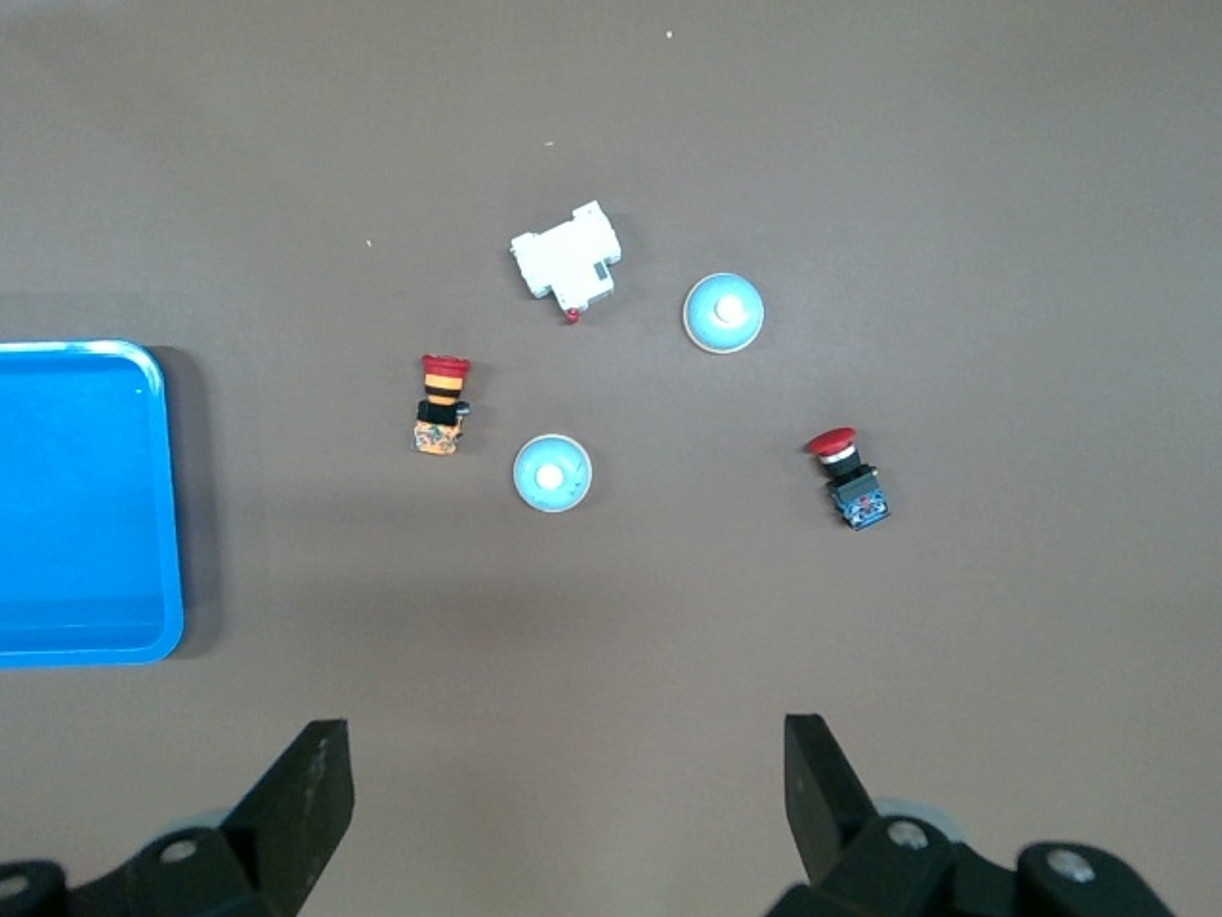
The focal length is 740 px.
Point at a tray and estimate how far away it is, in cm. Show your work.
Position in the image: (90, 587)
Edge pixels: (91, 341), (91, 663)
Size in the image = 663 − 341 = 322 px
Physical size ≈ 26.5 cm
Depth = focal length × physical size ÷ size in the image = 740 × 26.5 ÷ 322 = 60.9 cm
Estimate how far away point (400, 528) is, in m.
0.623
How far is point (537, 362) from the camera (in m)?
0.611
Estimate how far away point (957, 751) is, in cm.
64.1
